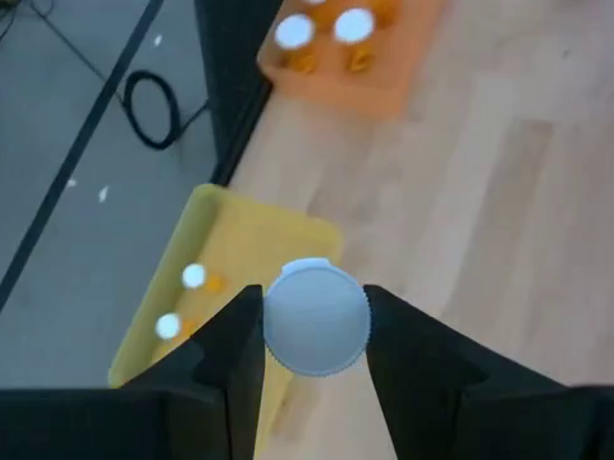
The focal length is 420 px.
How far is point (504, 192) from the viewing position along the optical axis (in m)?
0.481

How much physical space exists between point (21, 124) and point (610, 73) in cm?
204.2

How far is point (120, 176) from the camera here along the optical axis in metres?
1.561

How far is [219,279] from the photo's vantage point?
504mm

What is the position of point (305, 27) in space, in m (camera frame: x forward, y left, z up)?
(0.509, 0.003, 0.248)

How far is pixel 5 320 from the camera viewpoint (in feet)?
4.866

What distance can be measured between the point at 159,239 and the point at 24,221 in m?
0.621

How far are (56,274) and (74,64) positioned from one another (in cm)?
94.9

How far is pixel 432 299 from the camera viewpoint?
461mm

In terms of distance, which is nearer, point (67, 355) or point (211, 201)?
point (211, 201)

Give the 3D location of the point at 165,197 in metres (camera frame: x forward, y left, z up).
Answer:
(1.501, 0.525, 0.121)

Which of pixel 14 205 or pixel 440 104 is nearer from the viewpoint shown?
pixel 440 104

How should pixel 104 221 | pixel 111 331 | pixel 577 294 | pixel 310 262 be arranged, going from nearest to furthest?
1. pixel 310 262
2. pixel 577 294
3. pixel 111 331
4. pixel 104 221

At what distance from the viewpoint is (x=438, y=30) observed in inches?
21.80

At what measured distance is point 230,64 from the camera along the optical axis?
36.25 inches

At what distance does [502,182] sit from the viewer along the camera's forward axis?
1.591ft

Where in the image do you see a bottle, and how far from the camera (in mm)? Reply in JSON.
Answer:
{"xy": [314, 317], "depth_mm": 96}

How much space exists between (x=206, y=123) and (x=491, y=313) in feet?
4.423
